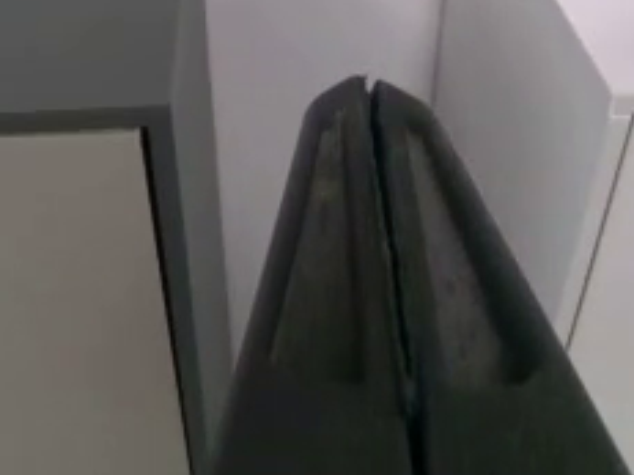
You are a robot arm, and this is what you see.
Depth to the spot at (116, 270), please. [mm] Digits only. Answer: 395
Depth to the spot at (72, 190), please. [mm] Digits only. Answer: 363
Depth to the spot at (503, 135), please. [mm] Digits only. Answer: 526
